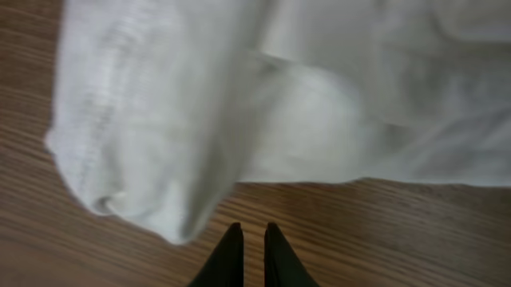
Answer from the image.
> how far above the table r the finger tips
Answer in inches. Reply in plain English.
To bring its tips level with the table, the hand must descend 1.4 inches.
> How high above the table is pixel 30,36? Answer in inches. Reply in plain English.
Measured up from the table, pixel 30,36 is at 0.0 inches.
